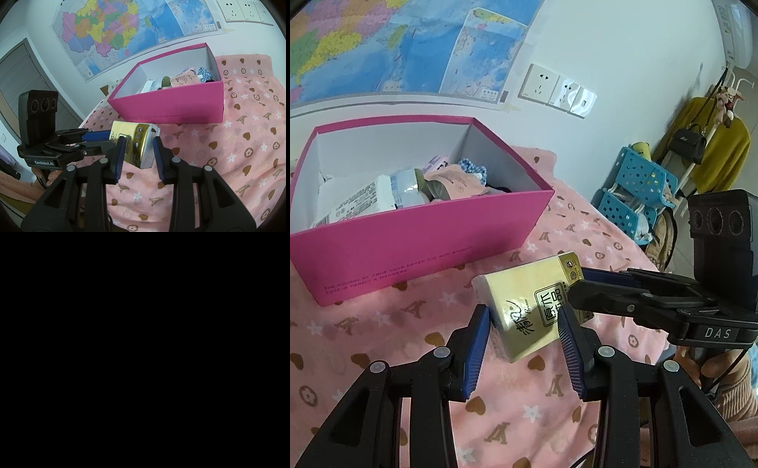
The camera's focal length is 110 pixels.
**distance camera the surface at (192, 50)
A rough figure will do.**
30 centimeters

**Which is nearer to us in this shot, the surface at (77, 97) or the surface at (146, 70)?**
the surface at (146, 70)

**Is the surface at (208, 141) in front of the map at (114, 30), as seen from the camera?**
yes

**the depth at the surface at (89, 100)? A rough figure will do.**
102 centimeters

